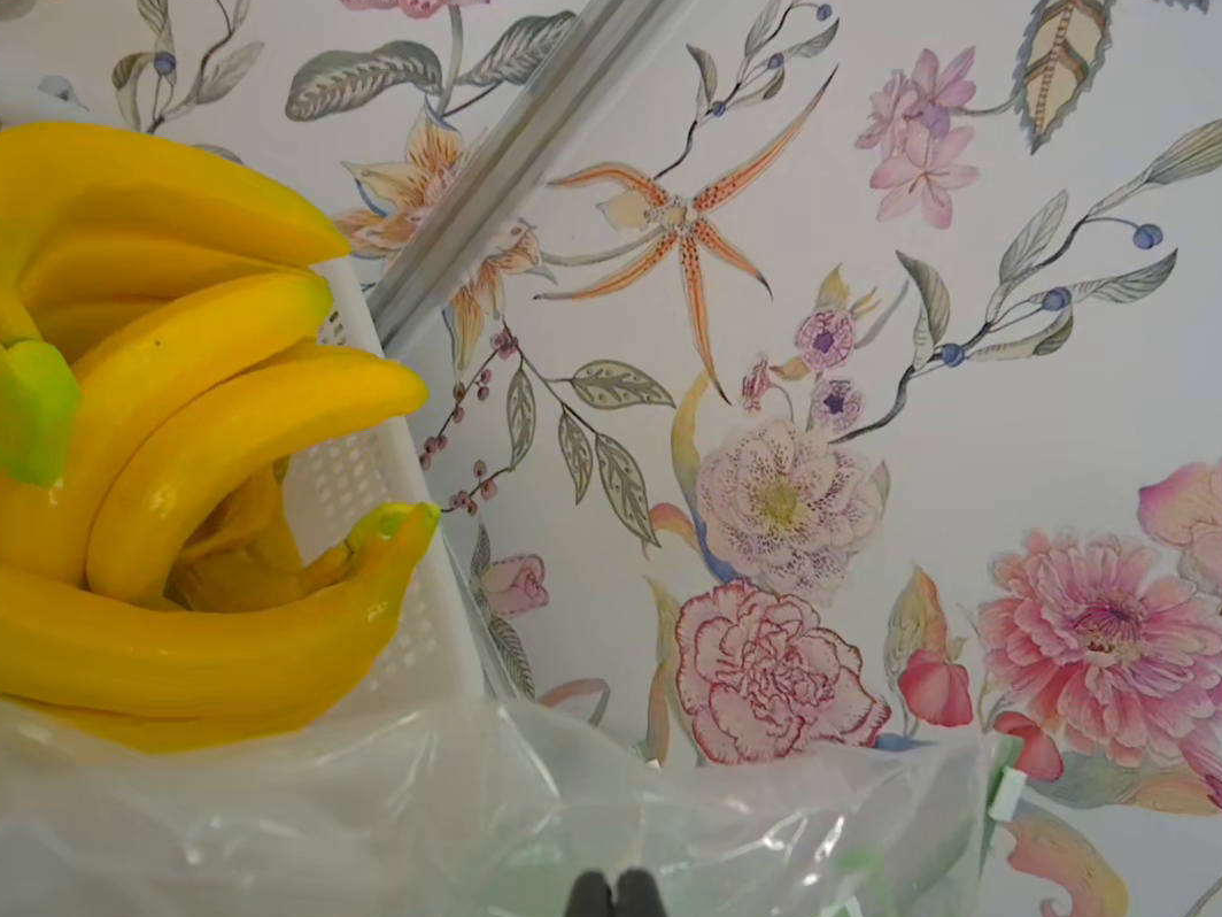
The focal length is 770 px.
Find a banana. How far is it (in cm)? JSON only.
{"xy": [324, 392], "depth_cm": 35.3}
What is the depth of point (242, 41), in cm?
43.7
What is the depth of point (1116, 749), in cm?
40.1
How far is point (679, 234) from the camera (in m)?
0.533
